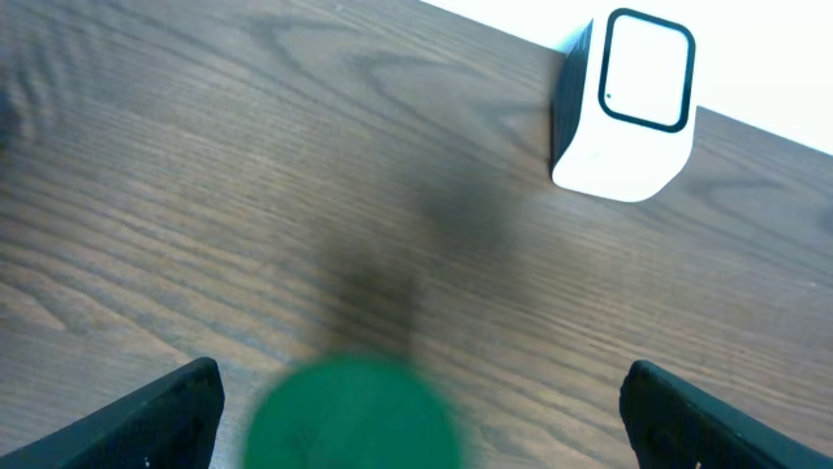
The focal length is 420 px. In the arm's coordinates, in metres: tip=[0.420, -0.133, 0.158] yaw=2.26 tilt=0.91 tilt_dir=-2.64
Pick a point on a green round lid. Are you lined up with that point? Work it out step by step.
Green round lid: at (352, 414)
Spot straight below the gripper: (348, 411)
Error right in the image ≈ 0.002 m
Error up in the image ≈ -0.002 m
Image right, in the arm's axes = (cos(yaw), sin(yaw)) = (cos(2.26), sin(2.26)) = (-0.636, 0.772)
Image up, in the arm's axes = (-sin(yaw), cos(yaw)) = (-0.772, -0.636)
Move = error right × image right + error up × image up = 0.002 × (-0.636, 0.772) + (-0.002) × (-0.772, -0.636) = (0.000, 0.003) m
New position = tip + move = (0.420, -0.133) + (0.000, 0.003) = (0.420, -0.130) m
Length of the move = √(0.000² + 0.003²) = 0.003 m
Lined up (within 0.02 m)? 0.003 < 0.02, so yes
